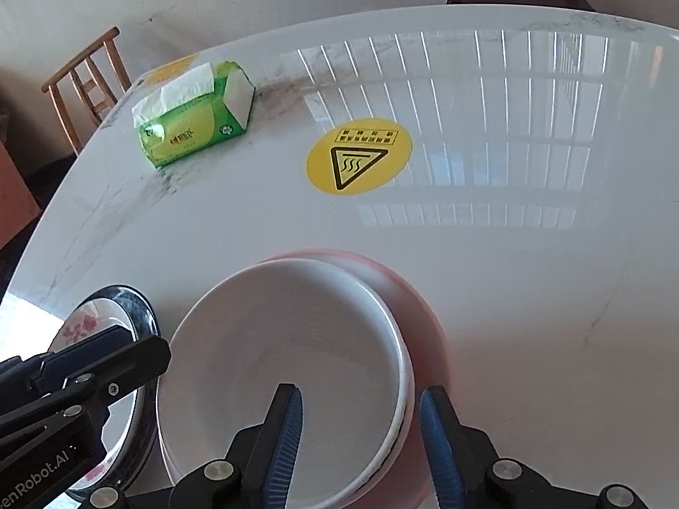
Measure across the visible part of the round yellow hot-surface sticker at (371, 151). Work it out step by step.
Actual size ≈ 9.9 cm
Opposite edges: (307, 176), (410, 137)
Size in pixels = sqrt((410 - 307)^2 + (176 - 137)^2) = 110 px
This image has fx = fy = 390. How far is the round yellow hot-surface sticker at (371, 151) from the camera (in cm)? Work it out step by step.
Depth = focal length * actual size / size in pixels = 390 * 9.9 / 110 = 35.1 cm
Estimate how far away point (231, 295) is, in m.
0.172
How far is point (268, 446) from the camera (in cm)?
8.5
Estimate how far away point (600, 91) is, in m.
0.295
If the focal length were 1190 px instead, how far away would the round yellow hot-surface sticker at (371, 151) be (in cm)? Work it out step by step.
Depth = focal length * actual size / size in pixels = 1190 * 9.9 / 110 = 107.1 cm
